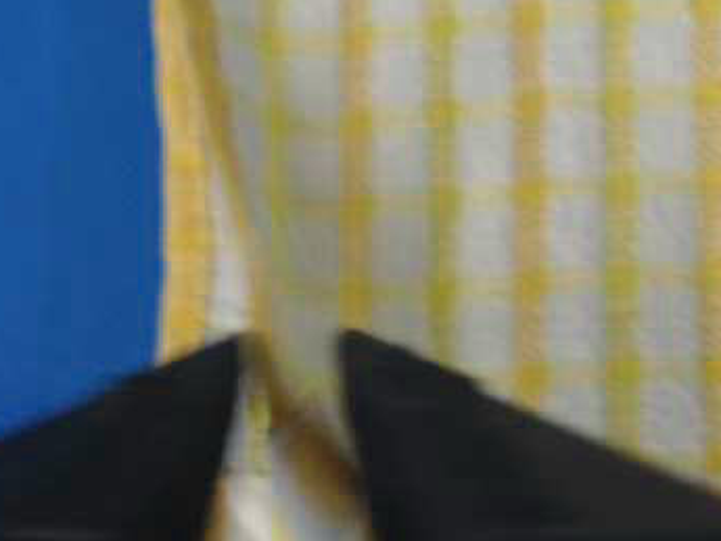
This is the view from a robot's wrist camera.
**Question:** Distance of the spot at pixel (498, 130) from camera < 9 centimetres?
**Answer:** No

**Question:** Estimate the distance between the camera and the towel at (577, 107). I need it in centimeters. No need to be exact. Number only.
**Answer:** 18

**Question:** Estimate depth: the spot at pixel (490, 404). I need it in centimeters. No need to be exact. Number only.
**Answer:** 12

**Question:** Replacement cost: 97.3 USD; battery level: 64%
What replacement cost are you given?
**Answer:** 97.3 USD

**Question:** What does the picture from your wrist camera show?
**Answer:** Two dark gripper fingers are at a fold in a white cloth with a yellow and orange checked pattern, next to a plain blue surface.

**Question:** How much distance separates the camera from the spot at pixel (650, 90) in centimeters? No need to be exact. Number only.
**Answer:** 18

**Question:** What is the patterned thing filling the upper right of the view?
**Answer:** A checked cloth

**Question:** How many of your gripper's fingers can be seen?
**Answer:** Two gripper fingers can be seen.

